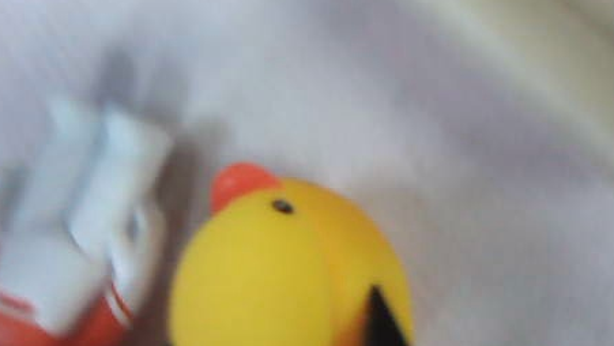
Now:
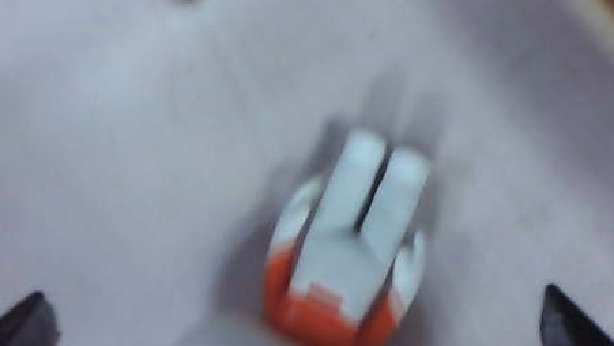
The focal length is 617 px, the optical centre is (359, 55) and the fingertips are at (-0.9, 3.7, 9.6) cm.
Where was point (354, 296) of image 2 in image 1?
[52, 298]
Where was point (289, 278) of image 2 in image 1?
out of view
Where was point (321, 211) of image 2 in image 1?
[24, 205]
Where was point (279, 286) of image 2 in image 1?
out of view
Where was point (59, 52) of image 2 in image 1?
out of view
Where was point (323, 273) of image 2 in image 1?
[14, 276]
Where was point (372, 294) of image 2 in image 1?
[82, 292]
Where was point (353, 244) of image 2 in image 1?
[55, 238]
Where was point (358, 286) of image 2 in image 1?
[58, 287]
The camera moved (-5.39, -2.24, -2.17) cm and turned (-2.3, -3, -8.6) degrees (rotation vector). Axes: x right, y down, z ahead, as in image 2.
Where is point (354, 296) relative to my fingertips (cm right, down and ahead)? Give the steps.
Same point in image 1: (52, 298)
Lens distortion: small
With the camera's turn undone = (52, 298) rotated by (2.3, 3, 8.6) degrees = (65, 220)
Parallax in x = 65 - 354 = -289 px
Pixels from centre = 65 - 359 = -294 px
Depth = (focal length · move right - pixels from centre · move ahead) / parallax = (617 · (-5.39) - (-294) · (-2.17)) / (-289) = (-3325.63 - 637.98) / (-289) = -3963.61 / (-289) = 13.7 cm
Right of the camera = (x - centre x) · depth / focal length = (354 - 359) · 13.7 / 617 = -0.1 cm
Down from the camera = (y - centre y) · depth / focal length = (296 - 55) · 13.7 / 617 = 5.4 cm
Offset = (right, down, depth) - fingertips = (-0.1, 5.4, 13.7) - (-0.9, 3.7, 9.6) = (0.8, 1.7, 4.1) cm
Is that point where the fingertips would close? no
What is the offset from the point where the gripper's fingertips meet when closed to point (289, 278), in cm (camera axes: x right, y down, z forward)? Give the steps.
Same point in image 1: out of view, so can't triangulate
Depth by eye ≈ 14.4 cm
Right of the camera = (x - centre x) · depth / focal length = (289 - 359) · 14.4 / 617 = -1.6 cm
Down from the camera = (y - centre y) · depth / focal length = (278 - 55) · 14.4 / 617 = 5.2 cm
Offset = (right, down, depth) - fingertips = (-1.6, 5.2, 14.4) - (-0.9, 3.7, 9.6) = (-0.7, 1.5, 4.8) cm
Is that point where the fingertips would close? no
